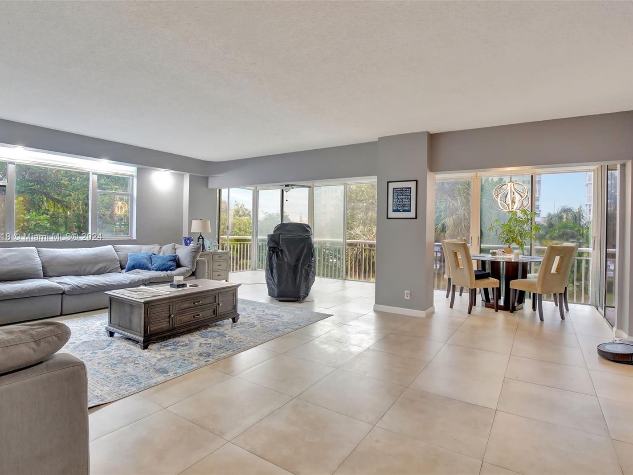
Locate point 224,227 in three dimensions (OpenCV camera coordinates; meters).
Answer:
(-2.24, -0.23, 8.41)

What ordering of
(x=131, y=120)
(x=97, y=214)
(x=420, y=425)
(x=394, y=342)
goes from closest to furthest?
1. (x=420, y=425)
2. (x=394, y=342)
3. (x=131, y=120)
4. (x=97, y=214)

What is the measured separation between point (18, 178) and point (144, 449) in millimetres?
5098

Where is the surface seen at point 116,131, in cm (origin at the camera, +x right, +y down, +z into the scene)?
(-281, -150, 485)

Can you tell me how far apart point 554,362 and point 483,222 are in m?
3.56

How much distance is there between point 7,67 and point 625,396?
5447 mm

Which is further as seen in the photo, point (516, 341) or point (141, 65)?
point (516, 341)

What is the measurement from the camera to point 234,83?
3133mm

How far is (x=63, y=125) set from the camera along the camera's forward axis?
459cm

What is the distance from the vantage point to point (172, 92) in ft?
11.1

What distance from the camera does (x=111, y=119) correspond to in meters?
4.30

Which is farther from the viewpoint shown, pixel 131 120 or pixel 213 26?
pixel 131 120

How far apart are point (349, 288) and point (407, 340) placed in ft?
10.3

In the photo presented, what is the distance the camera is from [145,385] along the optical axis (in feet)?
8.10

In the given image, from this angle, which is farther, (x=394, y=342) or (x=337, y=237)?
(x=337, y=237)

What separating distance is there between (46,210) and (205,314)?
3.49m

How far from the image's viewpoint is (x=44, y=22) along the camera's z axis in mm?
2257

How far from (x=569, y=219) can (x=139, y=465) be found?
645 cm

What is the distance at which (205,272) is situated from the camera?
5.66 meters

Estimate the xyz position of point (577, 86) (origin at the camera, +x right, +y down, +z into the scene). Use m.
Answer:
(2.28, -1.32, 3.01)

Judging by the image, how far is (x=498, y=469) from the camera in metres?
1.66

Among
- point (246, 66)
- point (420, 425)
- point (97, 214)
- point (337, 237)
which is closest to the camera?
point (420, 425)

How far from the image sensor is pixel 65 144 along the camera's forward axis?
4.93m
